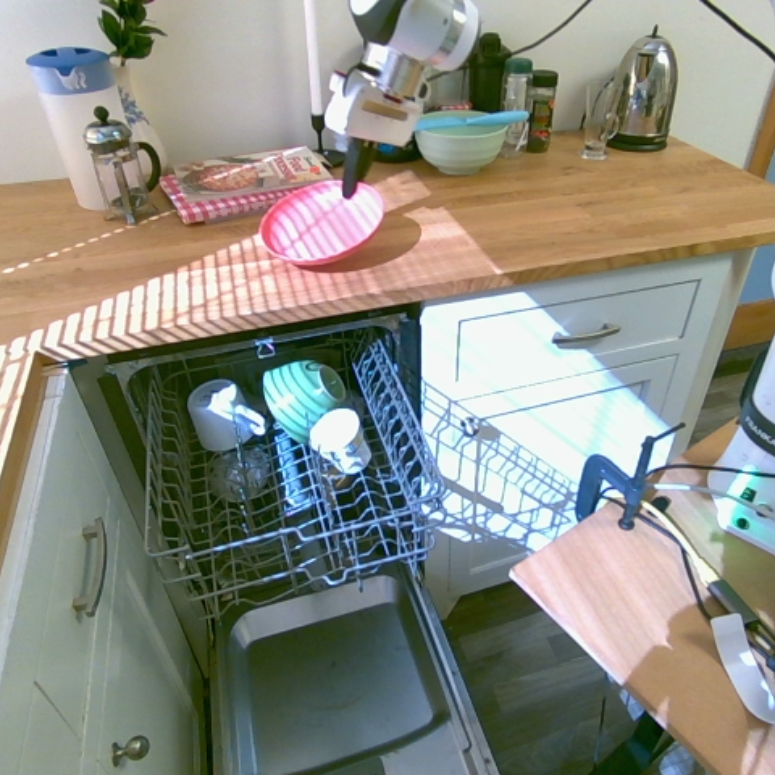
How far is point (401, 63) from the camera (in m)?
0.907
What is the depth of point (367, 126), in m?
0.944
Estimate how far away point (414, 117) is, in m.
1.035
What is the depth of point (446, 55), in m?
0.847
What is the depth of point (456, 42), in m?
0.833
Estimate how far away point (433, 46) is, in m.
0.827
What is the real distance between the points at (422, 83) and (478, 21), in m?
0.159
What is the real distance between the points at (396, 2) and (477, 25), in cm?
13.3
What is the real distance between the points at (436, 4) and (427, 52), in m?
0.058
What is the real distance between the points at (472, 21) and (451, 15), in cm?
3.5
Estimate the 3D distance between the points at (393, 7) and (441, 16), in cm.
7.5
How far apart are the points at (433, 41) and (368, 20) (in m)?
0.090
